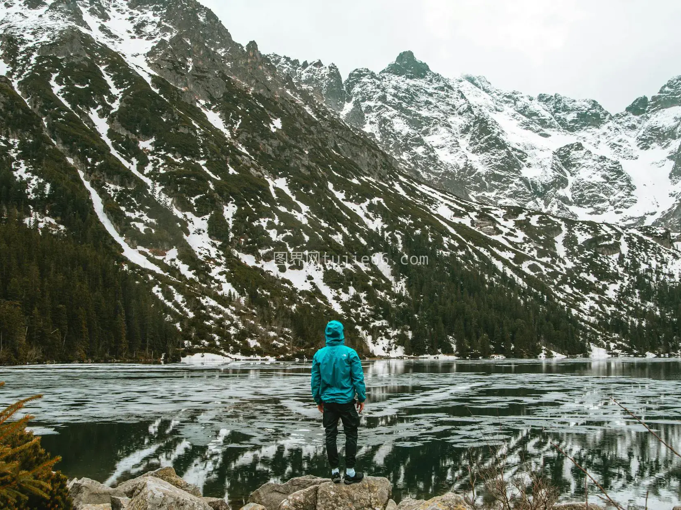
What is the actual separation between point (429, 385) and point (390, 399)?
12.0 metres

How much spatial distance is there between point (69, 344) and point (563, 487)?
7994cm

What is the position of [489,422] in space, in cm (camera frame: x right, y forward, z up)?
(748, 2494, -842)

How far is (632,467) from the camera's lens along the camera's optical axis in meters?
17.4

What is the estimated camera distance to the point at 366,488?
10.5m

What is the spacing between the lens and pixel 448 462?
1773 centimetres

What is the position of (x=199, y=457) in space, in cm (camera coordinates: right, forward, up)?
(-515, 1828, -740)

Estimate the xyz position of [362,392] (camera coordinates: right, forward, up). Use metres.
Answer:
(0.50, 10.95, -3.03)

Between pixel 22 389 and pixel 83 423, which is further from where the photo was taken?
pixel 22 389

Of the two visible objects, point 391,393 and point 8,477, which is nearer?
point 8,477

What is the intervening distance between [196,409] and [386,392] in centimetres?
1590

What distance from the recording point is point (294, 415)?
27.1m

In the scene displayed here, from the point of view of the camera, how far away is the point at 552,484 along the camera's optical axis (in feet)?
47.2

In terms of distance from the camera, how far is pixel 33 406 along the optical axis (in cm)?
2991

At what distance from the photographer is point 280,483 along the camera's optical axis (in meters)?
14.3

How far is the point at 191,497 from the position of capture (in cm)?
919

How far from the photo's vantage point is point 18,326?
6935 centimetres

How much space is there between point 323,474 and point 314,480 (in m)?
3.84

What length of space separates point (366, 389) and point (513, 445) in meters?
24.4

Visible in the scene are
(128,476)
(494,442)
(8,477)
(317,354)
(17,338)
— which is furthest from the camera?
(17,338)

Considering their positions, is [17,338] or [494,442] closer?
[494,442]

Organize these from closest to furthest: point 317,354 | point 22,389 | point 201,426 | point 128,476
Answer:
point 317,354
point 128,476
point 201,426
point 22,389

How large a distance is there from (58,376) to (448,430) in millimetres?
42578
